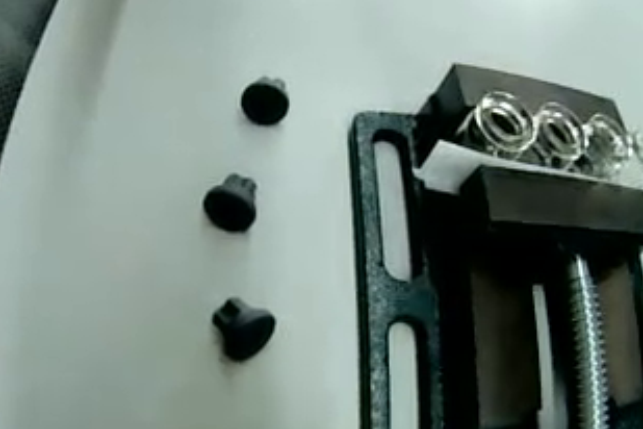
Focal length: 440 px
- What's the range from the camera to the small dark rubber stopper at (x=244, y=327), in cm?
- 13.2 cm
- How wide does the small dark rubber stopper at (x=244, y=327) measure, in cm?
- 1.8 cm
